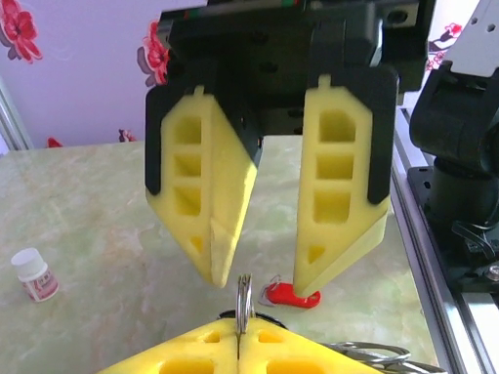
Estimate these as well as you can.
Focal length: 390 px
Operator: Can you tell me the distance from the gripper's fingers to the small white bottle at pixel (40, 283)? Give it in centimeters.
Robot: 35.1 centimetres
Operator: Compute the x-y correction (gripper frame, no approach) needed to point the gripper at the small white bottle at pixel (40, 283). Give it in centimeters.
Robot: left by 19.9 centimetres, then down by 19.1 centimetres
